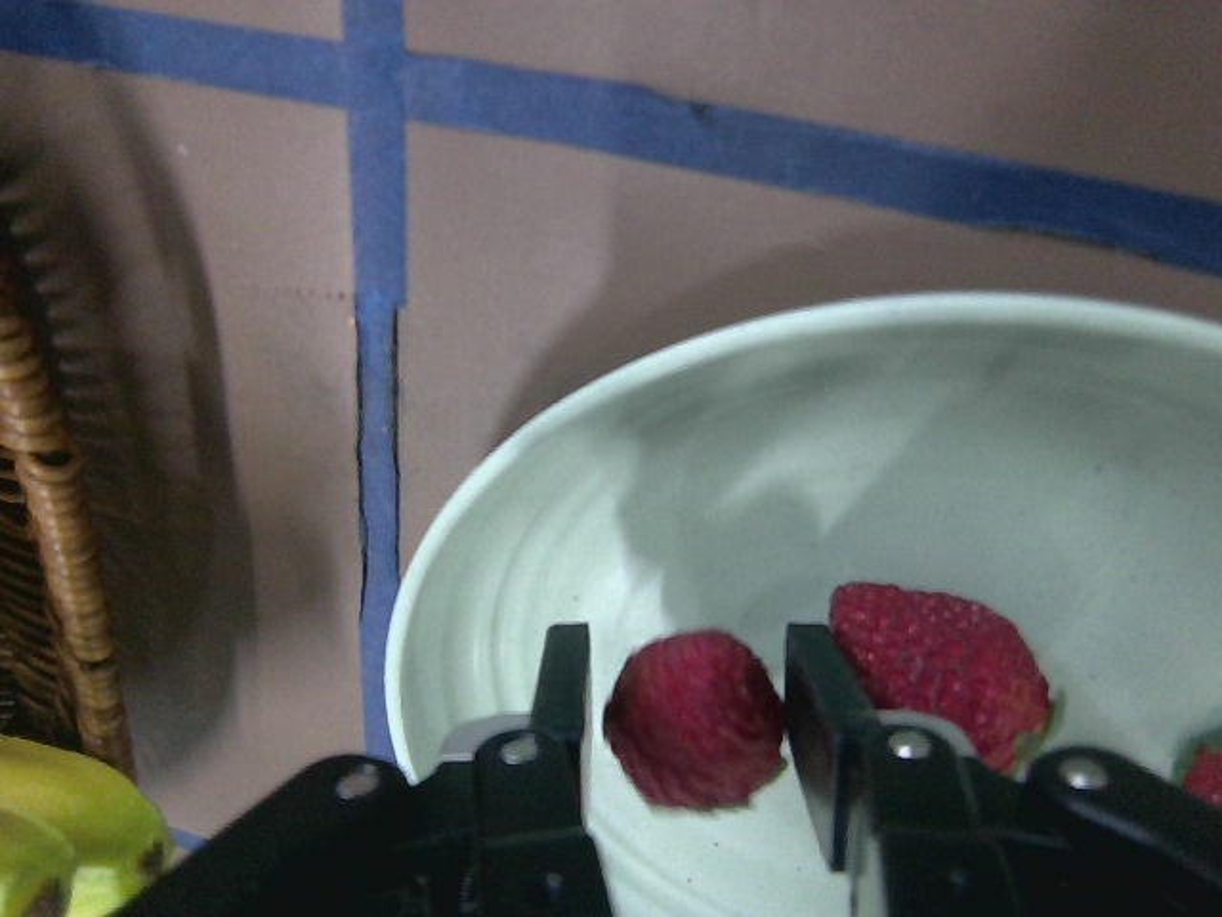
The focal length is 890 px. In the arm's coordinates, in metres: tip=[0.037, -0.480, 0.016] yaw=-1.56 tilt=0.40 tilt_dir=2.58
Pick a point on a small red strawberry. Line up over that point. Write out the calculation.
Small red strawberry: at (694, 717)
Going straight down, the gripper lands at: (690, 672)
Error right in the image ~ 0.004 m
Error up in the image ~ 0.009 m (as if seen from straight overhead; perspective puts the point's pixel below the landing spot)
Image right, in the arm's axes = (cos(yaw), sin(yaw)) = (cos(-1.56), sin(-1.56)) = (0.011, -1.000)
Image up, in the arm's axes = (-sin(yaw), cos(yaw)) = (1.000, 0.011)
Move = error right * image right + error up * image up = 0.004 * (0.011, -1.000) + 0.009 * (1.000, 0.011) = (0.009, -0.004) m
Goal = tip + move = (0.037, -0.480) + (0.009, -0.004) = (0.046, -0.484) m
Distance to move = sqrt(0.009**2 + (-0.004)**2) = 0.010 m
Lined up before moving (within 0.02 m)? 0.010 < 0.02, so yes
